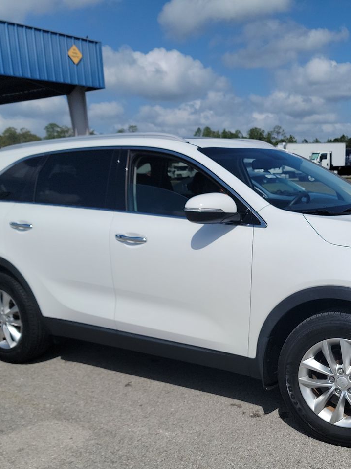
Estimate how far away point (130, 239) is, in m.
3.276
